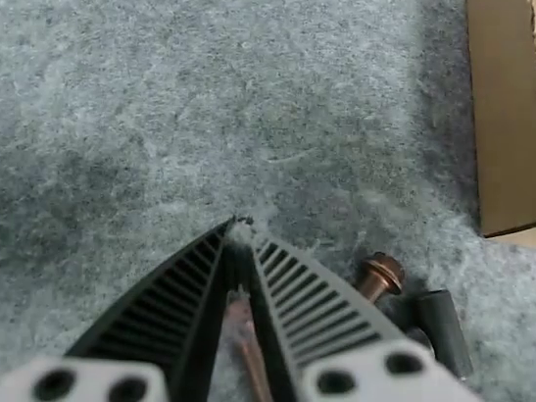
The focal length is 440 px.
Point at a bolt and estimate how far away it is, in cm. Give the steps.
Pixel: (382, 275)
Edge pixels: (361, 269), (401, 288)
Apparent size = √((401 - 361)² + (288 - 269)²) = 44 px
Physical size ≈ 1.8 cm
Depth = focal length × physical size / apparent size = 440 × 1.8 / 44 = 18.0 cm
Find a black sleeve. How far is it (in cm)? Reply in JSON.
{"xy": [444, 328], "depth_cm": 17.8}
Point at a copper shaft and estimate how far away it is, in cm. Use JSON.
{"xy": [247, 348], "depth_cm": 17.2}
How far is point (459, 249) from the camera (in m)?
0.206
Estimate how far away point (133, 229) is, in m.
0.178
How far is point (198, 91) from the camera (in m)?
0.206
